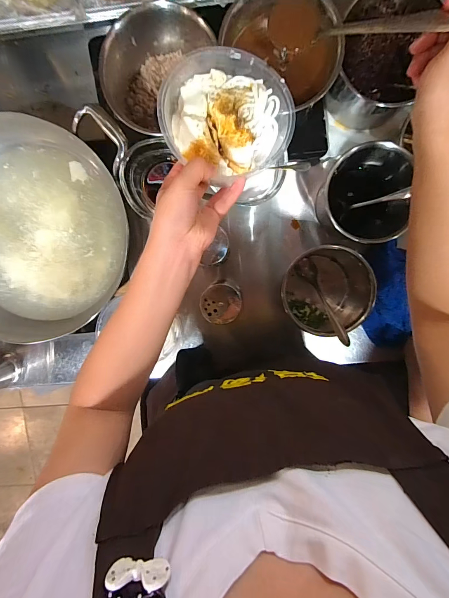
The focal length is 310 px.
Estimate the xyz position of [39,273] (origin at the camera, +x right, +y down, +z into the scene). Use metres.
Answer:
(-0.342, -0.048, 0.578)

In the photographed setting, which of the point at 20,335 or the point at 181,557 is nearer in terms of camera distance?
the point at 181,557

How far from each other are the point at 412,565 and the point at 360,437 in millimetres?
79

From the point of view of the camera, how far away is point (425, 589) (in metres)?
0.159

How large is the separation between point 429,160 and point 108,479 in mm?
402

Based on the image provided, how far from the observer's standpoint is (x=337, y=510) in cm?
19.5

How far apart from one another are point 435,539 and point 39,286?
2.084ft

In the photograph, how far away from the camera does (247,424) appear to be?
25.1cm

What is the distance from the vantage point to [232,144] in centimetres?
34.5

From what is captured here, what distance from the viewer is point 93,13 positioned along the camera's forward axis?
42.1cm

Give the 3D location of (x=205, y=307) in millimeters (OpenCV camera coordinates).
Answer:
(-28, 13, 467)

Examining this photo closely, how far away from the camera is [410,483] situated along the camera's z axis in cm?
20.3

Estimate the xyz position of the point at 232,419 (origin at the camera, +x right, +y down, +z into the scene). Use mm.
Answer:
(7, 99, 258)

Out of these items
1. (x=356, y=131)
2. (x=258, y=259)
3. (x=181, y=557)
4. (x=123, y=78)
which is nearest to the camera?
(x=181, y=557)

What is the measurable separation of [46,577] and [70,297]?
0.466m

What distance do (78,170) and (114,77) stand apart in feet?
0.567

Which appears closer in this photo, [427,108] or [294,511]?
[294,511]

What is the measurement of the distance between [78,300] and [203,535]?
1.609ft

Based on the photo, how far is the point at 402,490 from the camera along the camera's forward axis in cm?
20.2

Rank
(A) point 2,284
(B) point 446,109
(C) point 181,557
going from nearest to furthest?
(C) point 181,557 → (B) point 446,109 → (A) point 2,284

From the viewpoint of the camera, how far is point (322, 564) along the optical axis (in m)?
0.179

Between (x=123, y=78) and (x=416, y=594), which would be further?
(x=123, y=78)

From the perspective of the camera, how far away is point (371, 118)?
509 mm
